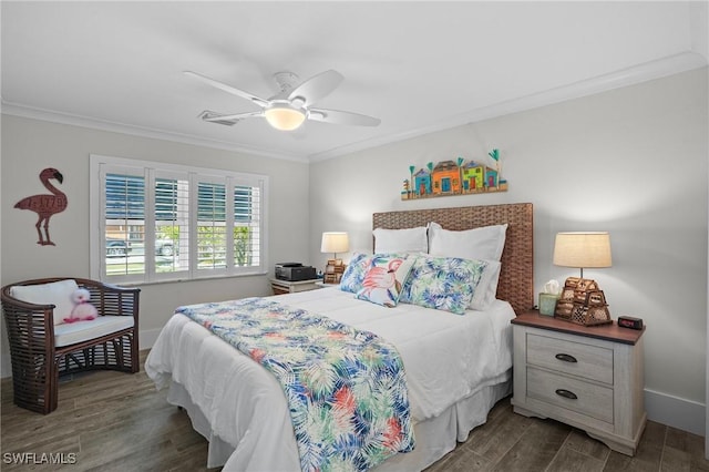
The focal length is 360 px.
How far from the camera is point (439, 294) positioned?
2.71 m

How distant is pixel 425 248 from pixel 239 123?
2.29 metres

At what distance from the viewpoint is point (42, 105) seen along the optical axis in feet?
10.5

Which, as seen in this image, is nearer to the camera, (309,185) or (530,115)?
(530,115)

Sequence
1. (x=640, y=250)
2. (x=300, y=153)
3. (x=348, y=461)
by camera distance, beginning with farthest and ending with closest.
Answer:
(x=300, y=153) > (x=640, y=250) > (x=348, y=461)

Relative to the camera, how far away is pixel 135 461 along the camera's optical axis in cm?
205

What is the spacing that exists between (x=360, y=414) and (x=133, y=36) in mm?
2398

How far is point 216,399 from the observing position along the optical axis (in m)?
1.76

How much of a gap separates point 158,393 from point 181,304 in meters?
1.46

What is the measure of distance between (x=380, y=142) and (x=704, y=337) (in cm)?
327

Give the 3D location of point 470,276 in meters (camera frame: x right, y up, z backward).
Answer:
(0.87, -0.30, -2.70)

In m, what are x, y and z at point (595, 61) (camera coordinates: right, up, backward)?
(1.59, 1.15, -2.36)

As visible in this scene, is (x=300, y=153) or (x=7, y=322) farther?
(x=300, y=153)

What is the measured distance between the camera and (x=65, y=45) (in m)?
2.18

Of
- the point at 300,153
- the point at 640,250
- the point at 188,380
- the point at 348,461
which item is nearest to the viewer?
the point at 348,461

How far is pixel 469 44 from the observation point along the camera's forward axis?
2.16 meters

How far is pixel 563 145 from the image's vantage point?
286cm

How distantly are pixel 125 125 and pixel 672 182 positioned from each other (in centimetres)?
478

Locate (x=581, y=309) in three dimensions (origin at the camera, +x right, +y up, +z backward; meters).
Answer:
(1.55, -0.50, -2.45)

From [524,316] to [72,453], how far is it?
3080 mm

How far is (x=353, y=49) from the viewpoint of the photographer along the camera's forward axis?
2.21 m

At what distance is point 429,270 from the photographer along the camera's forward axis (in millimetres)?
2863

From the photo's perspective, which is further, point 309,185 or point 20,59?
point 309,185
